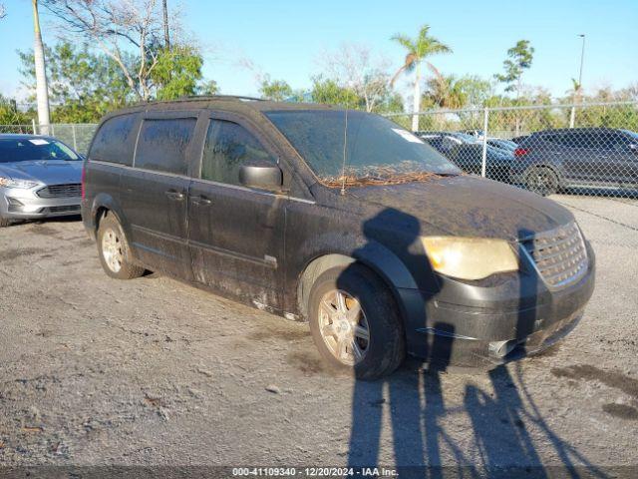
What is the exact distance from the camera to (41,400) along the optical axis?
10.3ft

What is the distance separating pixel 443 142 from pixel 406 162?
7.73 metres

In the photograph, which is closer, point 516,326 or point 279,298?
point 516,326

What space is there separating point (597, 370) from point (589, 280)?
0.60 m

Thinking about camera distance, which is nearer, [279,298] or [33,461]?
[33,461]

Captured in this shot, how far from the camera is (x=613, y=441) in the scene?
8.89 ft

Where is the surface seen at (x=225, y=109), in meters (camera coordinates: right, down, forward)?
(-0.74, -1.03, 4.16)

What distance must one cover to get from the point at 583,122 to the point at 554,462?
47.7 ft

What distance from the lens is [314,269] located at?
3.50 meters

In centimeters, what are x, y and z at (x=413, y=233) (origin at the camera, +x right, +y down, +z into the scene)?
(54, -4, 301)

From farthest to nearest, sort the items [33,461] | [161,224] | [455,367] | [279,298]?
[161,224]
[279,298]
[455,367]
[33,461]

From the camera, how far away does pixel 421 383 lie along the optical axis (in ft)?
10.9

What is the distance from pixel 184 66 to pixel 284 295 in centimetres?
2149

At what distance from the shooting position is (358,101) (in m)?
34.2

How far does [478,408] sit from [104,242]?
13.9ft

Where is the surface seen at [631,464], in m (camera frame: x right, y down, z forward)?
(1.51, 1.09, 2.53)

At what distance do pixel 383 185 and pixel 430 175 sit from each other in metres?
0.61

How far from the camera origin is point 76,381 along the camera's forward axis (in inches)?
133

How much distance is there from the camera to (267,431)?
2826 mm

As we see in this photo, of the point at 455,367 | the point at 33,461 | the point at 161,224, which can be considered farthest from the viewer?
the point at 161,224

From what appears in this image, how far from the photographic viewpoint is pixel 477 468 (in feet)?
8.25

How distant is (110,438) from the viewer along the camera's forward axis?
9.08 ft

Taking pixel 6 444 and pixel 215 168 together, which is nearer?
pixel 6 444
